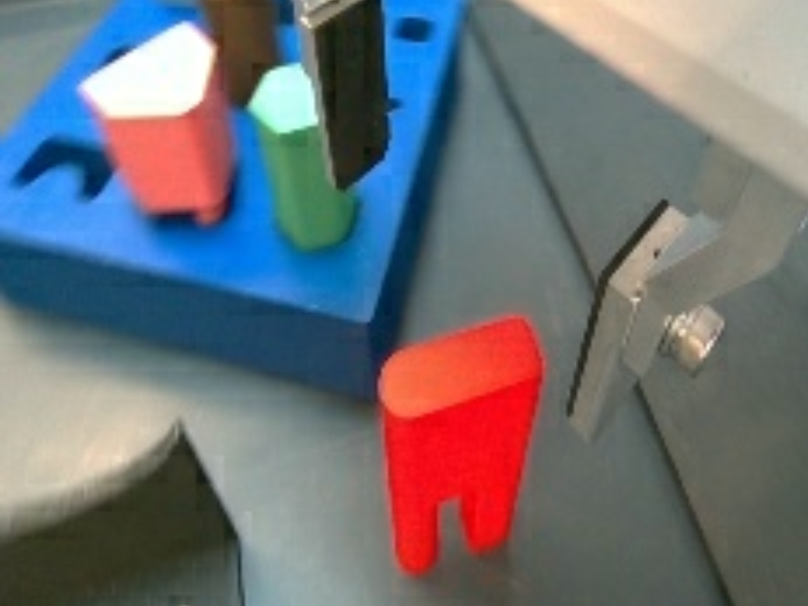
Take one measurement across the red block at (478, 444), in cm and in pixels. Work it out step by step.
Actual size ~ 5.2 cm
Opposite edges: (387, 453), (529, 439)
Size in the image = sqrt((529 - 387)**2 + (453 - 439)**2) = 143 px
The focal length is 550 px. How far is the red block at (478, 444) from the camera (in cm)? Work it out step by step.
Depth = focal length * actual size / size in the image = 550 * 5.2 / 143 = 20.0 cm
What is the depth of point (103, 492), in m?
0.197
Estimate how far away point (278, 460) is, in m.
0.272
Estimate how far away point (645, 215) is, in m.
0.299
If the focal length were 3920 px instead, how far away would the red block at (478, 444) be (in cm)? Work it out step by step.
Depth = focal length * actual size / size in the image = 3920 * 5.2 / 143 = 142.5 cm
